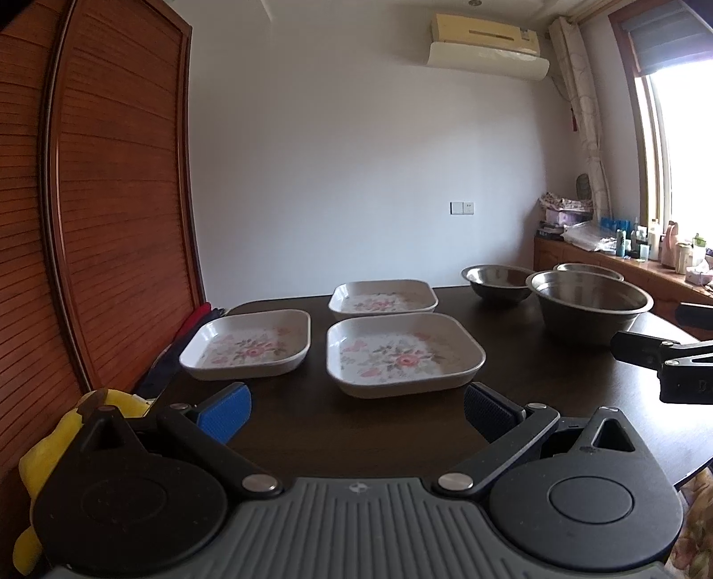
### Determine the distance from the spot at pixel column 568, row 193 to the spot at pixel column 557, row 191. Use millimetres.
112 mm

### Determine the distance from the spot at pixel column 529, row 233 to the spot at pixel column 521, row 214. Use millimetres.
163 mm

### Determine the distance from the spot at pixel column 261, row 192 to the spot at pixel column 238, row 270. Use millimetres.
636 mm

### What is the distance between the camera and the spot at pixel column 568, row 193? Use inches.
84.3 in

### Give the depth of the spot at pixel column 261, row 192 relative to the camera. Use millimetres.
2268 mm

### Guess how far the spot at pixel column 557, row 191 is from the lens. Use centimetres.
215.0 cm

